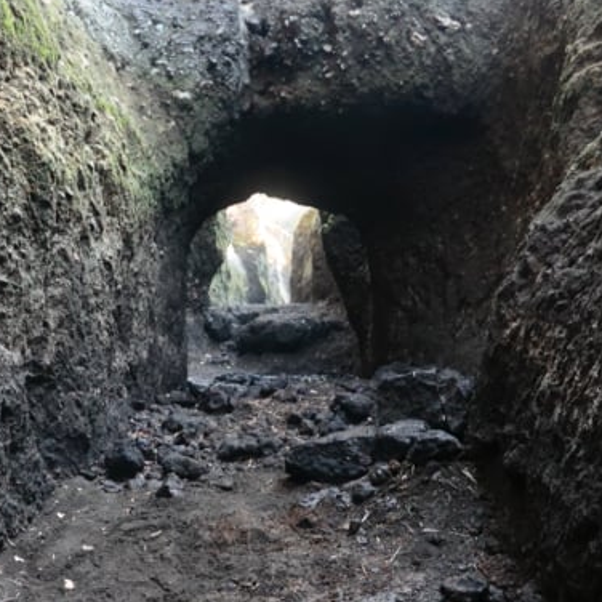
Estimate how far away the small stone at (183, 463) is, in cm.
507.8
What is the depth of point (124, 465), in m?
4.836
